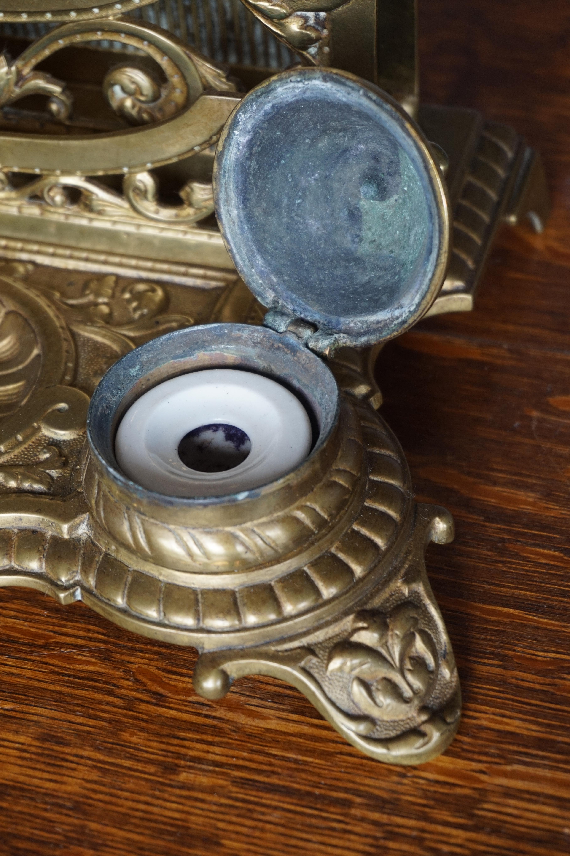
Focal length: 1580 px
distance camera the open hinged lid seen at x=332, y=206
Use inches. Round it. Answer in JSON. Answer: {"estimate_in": 12}
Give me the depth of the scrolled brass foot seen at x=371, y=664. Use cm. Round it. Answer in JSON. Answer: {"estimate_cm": 29}
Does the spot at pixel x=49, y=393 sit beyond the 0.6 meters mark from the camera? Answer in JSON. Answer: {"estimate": false}
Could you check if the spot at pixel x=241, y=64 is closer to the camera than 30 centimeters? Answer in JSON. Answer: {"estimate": false}
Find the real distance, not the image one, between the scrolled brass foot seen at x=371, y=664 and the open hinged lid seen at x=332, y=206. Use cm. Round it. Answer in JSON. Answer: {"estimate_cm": 9}
